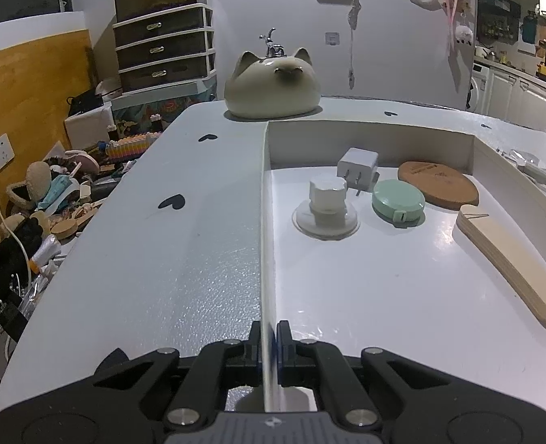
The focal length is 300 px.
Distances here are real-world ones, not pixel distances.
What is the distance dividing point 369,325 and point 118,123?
106.0cm

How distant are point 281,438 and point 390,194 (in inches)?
9.54

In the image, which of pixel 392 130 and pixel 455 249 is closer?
pixel 455 249

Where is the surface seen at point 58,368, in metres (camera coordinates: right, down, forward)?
(-0.143, 0.091, 0.144)

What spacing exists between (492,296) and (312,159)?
0.778ft

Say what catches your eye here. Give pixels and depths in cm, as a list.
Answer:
- white tray [394, 286]: 19.0 cm
- desk [192, 226]: 25.9 cm

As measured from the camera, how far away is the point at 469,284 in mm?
186

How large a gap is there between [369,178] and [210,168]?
0.590 ft

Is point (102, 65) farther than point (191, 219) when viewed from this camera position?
Yes

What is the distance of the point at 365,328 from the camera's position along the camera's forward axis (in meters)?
0.17

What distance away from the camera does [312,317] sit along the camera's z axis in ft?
0.57

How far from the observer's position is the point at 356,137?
0.33m

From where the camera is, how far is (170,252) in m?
0.23

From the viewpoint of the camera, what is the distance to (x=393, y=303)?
7.04 inches

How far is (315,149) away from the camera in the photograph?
1.102 feet

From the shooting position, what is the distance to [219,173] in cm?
33.8

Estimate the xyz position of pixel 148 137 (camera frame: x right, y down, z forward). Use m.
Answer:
(-0.393, -0.277, 0.884)

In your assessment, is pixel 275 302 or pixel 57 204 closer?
pixel 275 302
